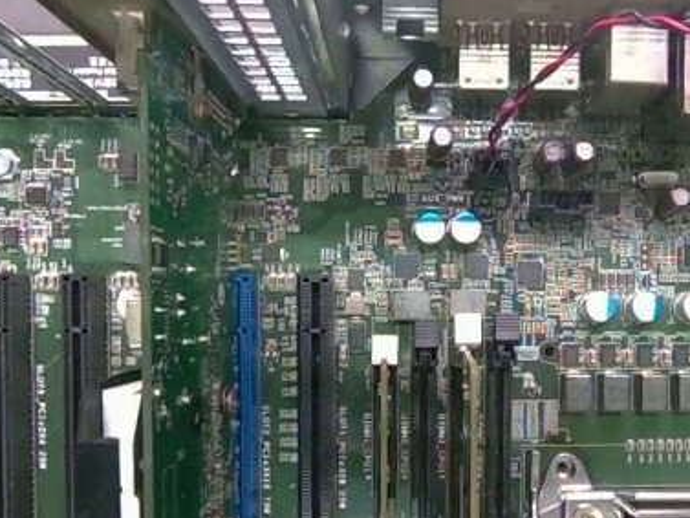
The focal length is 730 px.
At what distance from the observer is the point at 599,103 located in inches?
7.35

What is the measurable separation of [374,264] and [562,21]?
0.255 feet

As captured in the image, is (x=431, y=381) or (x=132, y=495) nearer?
(x=132, y=495)

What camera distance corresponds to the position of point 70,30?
14.3cm

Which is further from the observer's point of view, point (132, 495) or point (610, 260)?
point (610, 260)

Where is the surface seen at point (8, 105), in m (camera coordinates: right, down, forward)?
(-0.087, -0.039, 0.203)

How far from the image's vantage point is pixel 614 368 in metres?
0.191

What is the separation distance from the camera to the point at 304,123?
7.99 inches

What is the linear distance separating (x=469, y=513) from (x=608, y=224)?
0.288 ft

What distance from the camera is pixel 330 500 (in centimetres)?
19.1

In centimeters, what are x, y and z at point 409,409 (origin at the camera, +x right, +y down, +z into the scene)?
(1.7, 4.1, 19.3)

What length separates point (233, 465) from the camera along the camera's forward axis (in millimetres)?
179

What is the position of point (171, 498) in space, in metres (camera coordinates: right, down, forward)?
(-0.032, 0.045, 0.136)

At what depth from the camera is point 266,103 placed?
7.50 inches

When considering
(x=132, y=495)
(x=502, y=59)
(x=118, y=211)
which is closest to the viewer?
(x=132, y=495)

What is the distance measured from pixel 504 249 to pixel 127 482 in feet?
0.373

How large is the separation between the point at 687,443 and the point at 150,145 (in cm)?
15.6

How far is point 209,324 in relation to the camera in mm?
162

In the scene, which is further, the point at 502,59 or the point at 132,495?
the point at 502,59

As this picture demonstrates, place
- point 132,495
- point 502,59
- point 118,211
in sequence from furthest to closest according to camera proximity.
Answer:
point 118,211 > point 502,59 > point 132,495

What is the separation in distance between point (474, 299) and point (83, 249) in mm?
106

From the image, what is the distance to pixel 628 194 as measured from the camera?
19.5 cm

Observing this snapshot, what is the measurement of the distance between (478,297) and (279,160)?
2.57 inches
